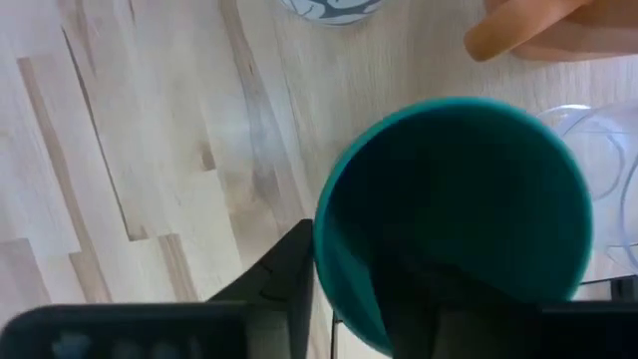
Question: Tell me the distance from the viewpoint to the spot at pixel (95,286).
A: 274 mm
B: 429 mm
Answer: A

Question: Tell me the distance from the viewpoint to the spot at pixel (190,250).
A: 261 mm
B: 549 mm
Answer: A

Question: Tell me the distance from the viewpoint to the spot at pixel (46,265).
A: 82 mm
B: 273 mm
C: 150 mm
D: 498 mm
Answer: B

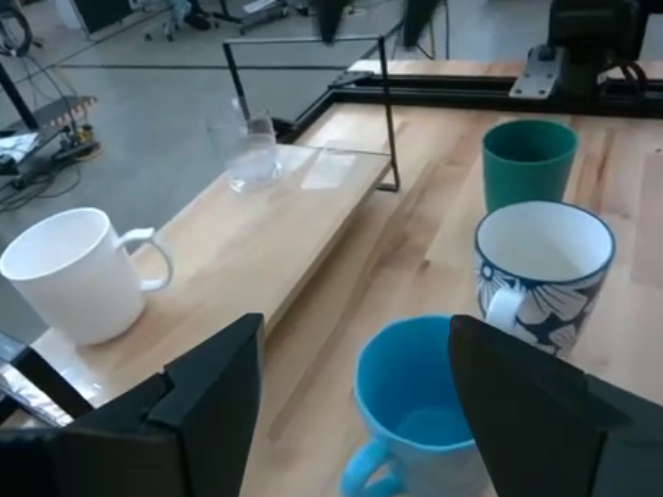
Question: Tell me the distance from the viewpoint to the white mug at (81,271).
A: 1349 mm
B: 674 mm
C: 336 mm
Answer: C

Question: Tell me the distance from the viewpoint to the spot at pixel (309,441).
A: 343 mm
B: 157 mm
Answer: A

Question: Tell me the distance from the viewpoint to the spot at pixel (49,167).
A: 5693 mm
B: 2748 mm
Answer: B

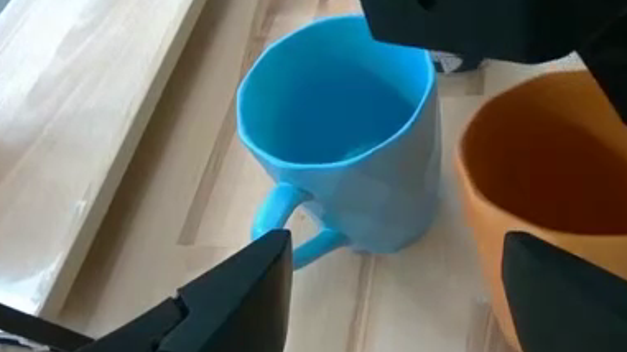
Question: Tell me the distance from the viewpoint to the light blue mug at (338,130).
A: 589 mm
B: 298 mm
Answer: B

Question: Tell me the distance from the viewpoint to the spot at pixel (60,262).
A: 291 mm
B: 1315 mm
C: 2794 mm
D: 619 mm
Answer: A

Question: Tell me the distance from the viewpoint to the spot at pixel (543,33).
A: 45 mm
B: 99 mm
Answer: B

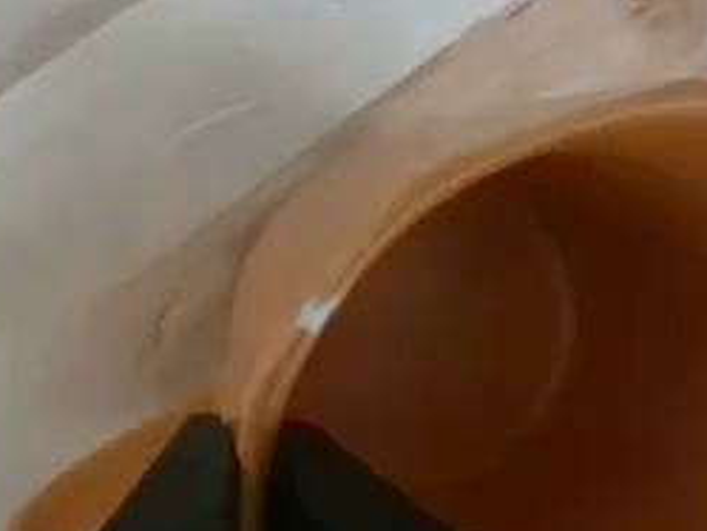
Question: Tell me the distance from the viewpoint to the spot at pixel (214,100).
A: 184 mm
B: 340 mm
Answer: A

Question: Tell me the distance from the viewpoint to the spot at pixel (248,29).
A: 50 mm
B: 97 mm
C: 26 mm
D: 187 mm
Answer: D

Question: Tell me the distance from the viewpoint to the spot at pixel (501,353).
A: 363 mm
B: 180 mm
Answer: B

